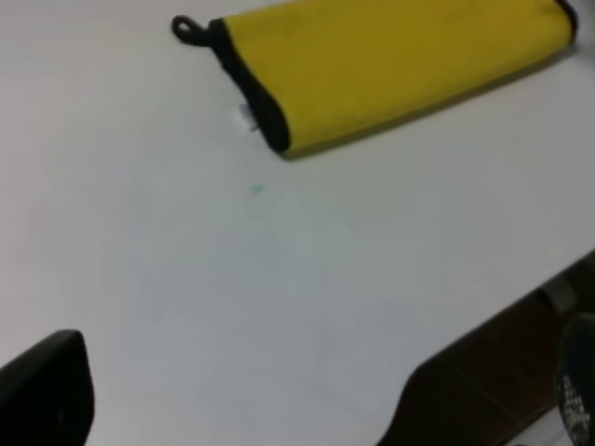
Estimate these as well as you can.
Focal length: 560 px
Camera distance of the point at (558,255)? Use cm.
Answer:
Roughly 41.1 centimeters.
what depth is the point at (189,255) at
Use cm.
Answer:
The point at (189,255) sits about 38.4 centimeters away.
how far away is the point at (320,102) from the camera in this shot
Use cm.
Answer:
About 42.3 centimeters.
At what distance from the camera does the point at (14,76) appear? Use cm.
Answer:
Its depth is about 43.9 centimeters.
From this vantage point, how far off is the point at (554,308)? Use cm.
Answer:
Roughly 41.2 centimeters from the viewpoint.
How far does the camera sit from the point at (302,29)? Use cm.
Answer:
Somewhere near 46.3 centimeters.
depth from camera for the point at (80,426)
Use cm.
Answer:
Approximately 11.7 centimeters.
